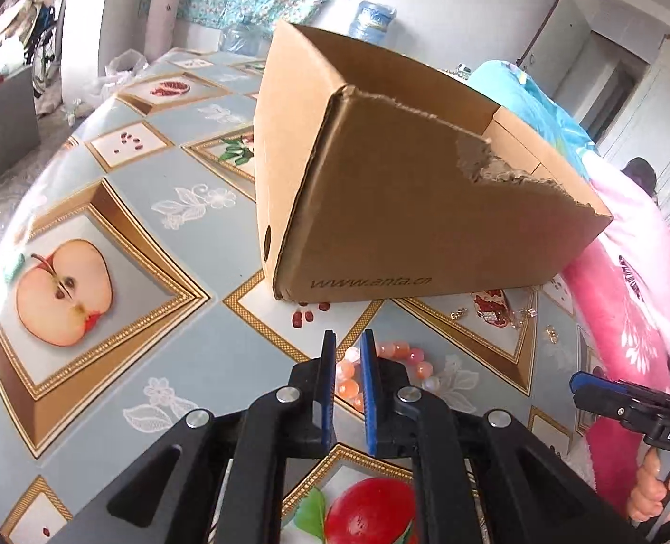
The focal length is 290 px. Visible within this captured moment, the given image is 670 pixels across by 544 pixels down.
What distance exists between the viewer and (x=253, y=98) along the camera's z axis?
31.0 cm

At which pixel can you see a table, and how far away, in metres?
(194, 373), 0.118 metres

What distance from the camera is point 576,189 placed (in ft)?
0.736

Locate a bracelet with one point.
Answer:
[413,360]

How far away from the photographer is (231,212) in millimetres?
186

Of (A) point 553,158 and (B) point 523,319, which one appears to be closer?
(B) point 523,319

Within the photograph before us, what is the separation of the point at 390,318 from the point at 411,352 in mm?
27

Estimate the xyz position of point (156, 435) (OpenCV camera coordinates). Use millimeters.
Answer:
(-78, 70, 94)

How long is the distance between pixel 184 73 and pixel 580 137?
0.920 metres

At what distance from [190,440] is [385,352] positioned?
11.5cm

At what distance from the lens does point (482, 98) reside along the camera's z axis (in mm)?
291

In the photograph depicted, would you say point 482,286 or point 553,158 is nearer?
point 482,286

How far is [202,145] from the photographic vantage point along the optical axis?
22.0cm

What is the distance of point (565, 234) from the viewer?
6.83 inches

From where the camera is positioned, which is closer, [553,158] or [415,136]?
[415,136]

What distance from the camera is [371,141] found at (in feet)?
0.273

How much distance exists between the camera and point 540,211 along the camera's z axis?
5.37 inches

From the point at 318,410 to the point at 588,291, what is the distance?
0.434 m

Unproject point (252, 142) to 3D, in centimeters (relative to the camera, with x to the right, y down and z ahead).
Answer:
(-7.7, -11.9, 24.4)
